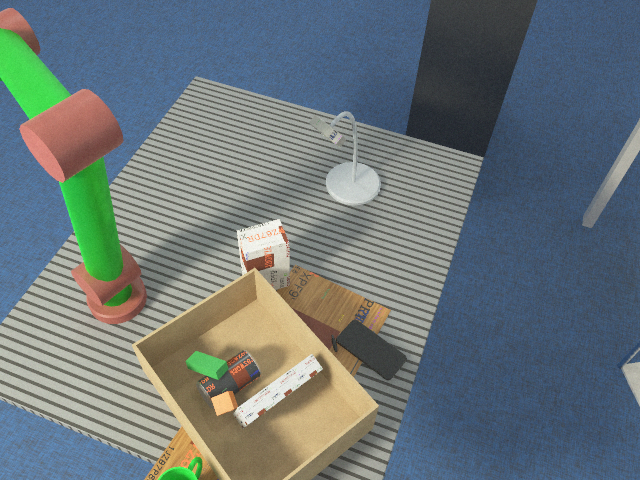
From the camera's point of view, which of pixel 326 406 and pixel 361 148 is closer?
pixel 326 406

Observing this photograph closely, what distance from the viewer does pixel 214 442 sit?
4.109ft

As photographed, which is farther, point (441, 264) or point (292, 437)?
point (441, 264)

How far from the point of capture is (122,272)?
4.357 ft

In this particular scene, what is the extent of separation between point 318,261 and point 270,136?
449 millimetres

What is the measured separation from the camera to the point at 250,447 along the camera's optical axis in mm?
1249

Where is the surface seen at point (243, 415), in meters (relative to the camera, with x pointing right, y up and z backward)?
(-0.145, -0.332, -1.190)

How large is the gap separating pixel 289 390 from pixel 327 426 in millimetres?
125

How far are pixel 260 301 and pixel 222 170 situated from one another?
43.5 cm

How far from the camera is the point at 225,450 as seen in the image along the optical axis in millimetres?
1244

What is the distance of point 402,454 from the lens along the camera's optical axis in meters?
2.079

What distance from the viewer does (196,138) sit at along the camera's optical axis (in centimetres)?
176.7

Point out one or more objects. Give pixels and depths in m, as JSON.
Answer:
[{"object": "block", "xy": [224, 403], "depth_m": 1.193}]

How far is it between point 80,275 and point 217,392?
0.372 metres

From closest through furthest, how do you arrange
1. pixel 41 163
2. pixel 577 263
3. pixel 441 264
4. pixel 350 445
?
1. pixel 41 163
2. pixel 350 445
3. pixel 441 264
4. pixel 577 263

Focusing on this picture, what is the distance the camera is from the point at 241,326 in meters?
1.410

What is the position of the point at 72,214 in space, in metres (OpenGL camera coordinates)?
(-0.425, 0.044, -1.080)

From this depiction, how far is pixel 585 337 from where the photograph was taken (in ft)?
7.744
